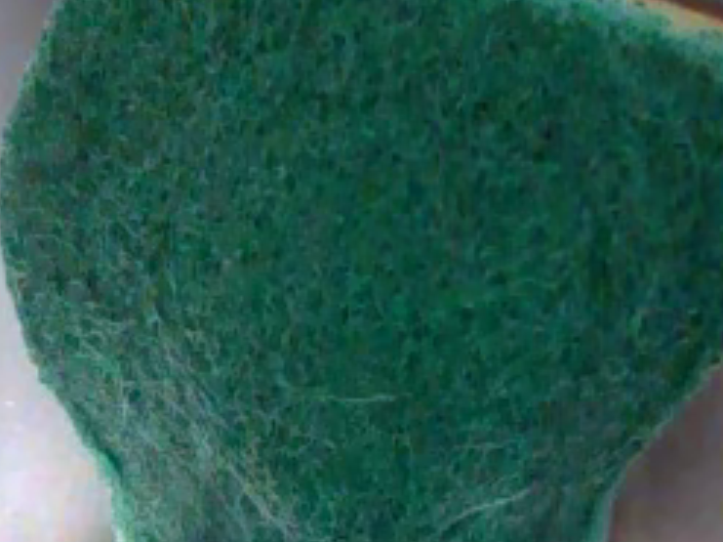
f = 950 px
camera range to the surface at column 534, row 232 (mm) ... 70
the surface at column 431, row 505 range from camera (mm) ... 78
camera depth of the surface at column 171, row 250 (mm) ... 74
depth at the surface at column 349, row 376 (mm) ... 74
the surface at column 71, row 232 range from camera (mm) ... 77
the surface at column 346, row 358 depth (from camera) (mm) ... 74
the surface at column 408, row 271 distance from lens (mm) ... 71
